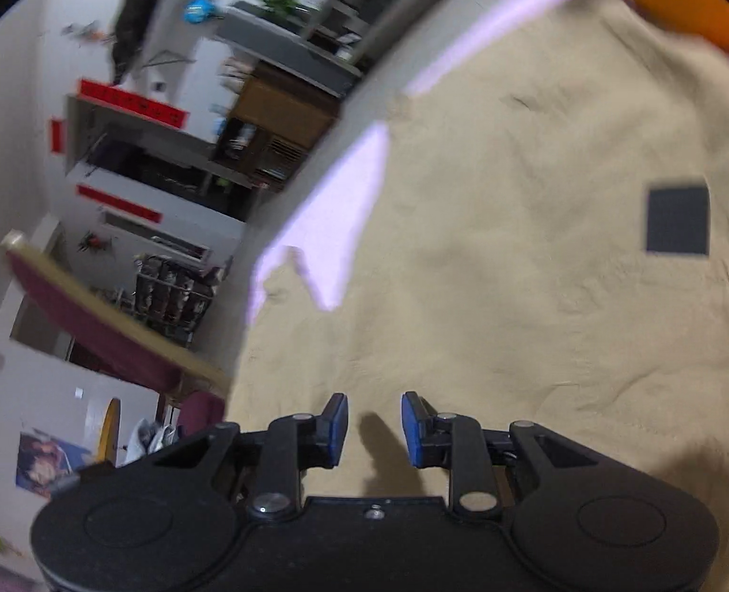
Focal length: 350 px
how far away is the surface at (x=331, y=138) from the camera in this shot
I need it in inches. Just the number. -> 77.9
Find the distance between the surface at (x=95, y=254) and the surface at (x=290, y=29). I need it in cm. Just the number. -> 400.9
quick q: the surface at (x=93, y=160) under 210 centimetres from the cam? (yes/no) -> no
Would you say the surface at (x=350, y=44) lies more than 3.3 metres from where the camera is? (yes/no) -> no
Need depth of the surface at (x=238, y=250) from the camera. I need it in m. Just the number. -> 3.447
